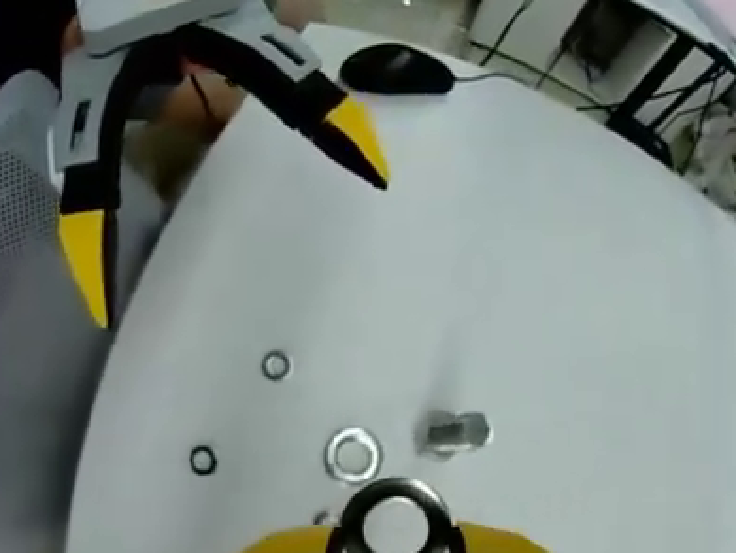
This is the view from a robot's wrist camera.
How far off is pixel <221, 31> from pixel <461, 38>?
1. 284.5 cm 2. 197.1 cm
-> 2
How far off is pixel <231, 272> from pixel <368, 42>?
1. 11.0 cm 2. 6.6 cm 3. 18.4 cm 4. 30.8 cm
-> 4
How far off is pixel <576, 227> from pixel <472, 501>?
1. 53.2 cm 2. 25.1 cm 3. 112.8 cm 4. 11.8 cm
-> 2
depth from camera for pixel <231, 272>
1. 26.6 cm 2. 12.2 cm 3. 57.9 cm
-> 1
Estimate how far from the lens pixel <576, 227> is.
1. 57.5 cm 2. 32.9 cm
-> 2
distance camera pixel <472, 501>
1. 40.6 cm 2. 22.4 cm 3. 12.4 cm
-> 2
Please tell me the depth of pixel <448, 393> as seen from the camera.
1. 7.5 cm 2. 25.2 cm 3. 46.1 cm 4. 13.8 cm
-> 2
